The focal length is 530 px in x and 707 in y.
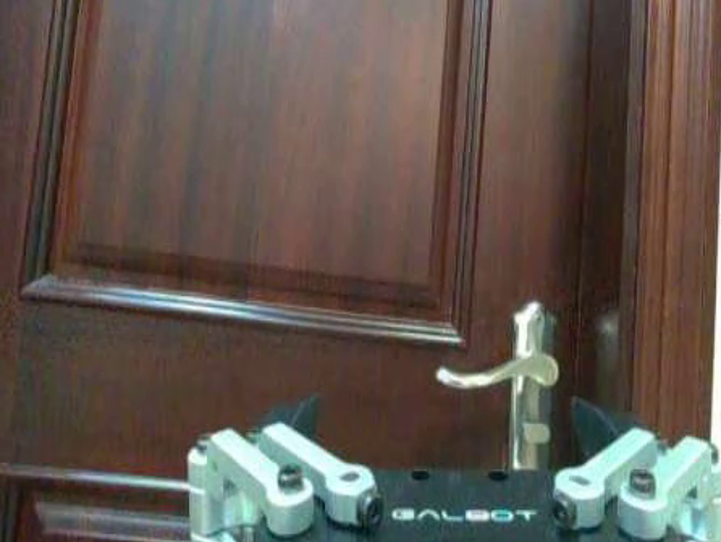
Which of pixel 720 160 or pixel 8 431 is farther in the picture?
pixel 8 431

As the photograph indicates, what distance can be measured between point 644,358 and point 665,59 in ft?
0.659

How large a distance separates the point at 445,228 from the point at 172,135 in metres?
0.293

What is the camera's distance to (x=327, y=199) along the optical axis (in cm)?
55.8

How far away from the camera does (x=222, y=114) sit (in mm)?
565

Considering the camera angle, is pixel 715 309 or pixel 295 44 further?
pixel 295 44

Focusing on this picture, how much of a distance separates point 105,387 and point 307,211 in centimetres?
23.7

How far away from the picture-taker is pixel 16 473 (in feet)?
1.831

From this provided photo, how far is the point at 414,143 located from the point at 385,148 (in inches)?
1.23

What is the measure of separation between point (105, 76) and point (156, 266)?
0.157 metres

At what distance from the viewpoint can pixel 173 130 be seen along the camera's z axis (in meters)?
0.566

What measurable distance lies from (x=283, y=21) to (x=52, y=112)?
0.244 m

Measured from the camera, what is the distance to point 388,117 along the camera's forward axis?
0.558 meters

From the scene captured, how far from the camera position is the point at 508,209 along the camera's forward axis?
0.548 metres

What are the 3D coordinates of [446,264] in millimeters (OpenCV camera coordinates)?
(92, -6, 550)

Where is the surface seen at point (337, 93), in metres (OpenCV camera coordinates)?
(-0.024, -0.143, 0.561)

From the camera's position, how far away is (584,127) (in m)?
0.544

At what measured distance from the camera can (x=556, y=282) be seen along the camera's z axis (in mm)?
542

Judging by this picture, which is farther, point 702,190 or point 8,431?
point 8,431

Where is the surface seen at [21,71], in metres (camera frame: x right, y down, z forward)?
(-0.343, -0.153, 0.569)

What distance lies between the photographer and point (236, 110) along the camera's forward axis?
0.564 metres
